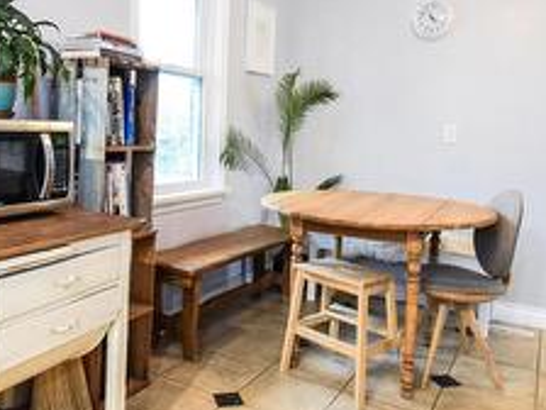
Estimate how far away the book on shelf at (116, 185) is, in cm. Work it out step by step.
Opposite edges: (117, 161), (117, 215)
Actual size ≈ 22.6 cm
Size in the image = 215 - 161 = 54 px
Focal length ≈ 540 px
Depth = focal length × actual size / size in the image = 540 × 22.6 / 54 = 226.0 cm
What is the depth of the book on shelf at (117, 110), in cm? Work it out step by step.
Opposite edges: (116, 75), (116, 145)
Actual size ≈ 29.0 cm
Size in the image = 145 - 75 = 70 px
Depth = focal length × actual size / size in the image = 540 × 29.0 / 70 = 223.7 cm
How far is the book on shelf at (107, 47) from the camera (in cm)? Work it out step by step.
Opposite edges: (61, 44), (139, 48)
Actual size ≈ 30.6 cm
Size in the image = √((139 - 61)² + (48 - 44)²) = 78 px
Depth = focal length × actual size / size in the image = 540 × 30.6 / 78 = 211.8 cm
